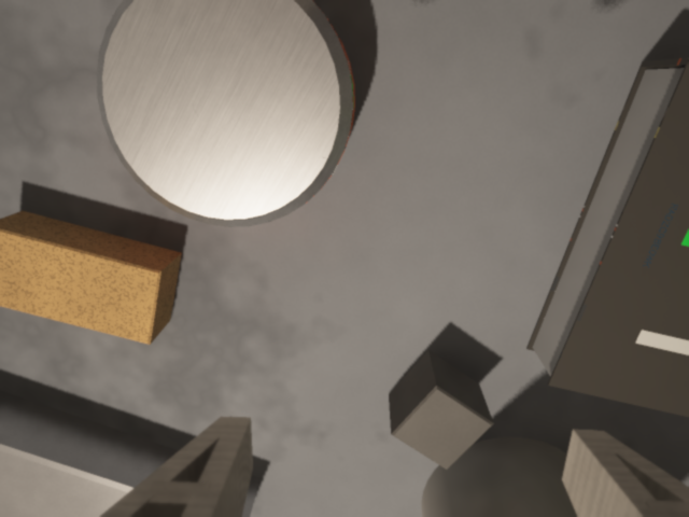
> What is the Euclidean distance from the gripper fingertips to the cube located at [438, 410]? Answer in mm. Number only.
130
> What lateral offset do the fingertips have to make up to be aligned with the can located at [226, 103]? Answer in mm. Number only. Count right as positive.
-50
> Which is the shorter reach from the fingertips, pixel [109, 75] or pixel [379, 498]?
pixel [109, 75]
